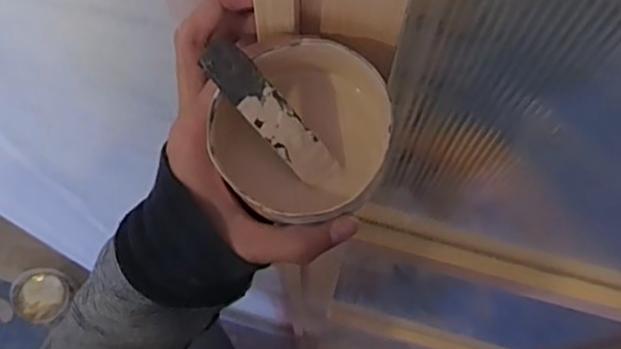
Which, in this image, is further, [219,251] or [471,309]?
[471,309]

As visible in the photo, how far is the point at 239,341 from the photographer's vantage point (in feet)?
7.543

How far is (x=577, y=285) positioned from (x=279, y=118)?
0.503 metres

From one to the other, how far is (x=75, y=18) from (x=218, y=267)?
0.205m

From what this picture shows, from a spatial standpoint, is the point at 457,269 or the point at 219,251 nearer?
the point at 219,251

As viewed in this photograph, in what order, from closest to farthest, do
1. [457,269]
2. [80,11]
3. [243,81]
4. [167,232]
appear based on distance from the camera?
[243,81] → [167,232] → [80,11] → [457,269]

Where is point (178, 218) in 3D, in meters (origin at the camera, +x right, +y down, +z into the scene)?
(-0.068, 0.023, 0.324)

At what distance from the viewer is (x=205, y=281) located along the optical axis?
1.061ft

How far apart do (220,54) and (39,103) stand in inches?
14.31

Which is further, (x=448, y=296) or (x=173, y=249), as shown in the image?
(x=448, y=296)

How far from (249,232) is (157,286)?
0.064 meters

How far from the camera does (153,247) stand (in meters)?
0.334

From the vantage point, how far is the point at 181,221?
32.2cm

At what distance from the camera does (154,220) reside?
0.335m

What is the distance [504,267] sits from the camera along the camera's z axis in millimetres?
683

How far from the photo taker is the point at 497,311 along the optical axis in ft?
3.865

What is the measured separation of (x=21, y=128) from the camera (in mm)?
682

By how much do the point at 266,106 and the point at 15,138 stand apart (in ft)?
1.734

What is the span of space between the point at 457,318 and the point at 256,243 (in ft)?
3.251

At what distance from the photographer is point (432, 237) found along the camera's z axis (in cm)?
68.0

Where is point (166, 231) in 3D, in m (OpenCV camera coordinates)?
(-0.076, 0.030, 0.329)

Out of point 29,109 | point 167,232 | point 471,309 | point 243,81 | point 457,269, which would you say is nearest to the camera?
point 243,81

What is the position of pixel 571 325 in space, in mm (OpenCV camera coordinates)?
(460, 266, 1103)
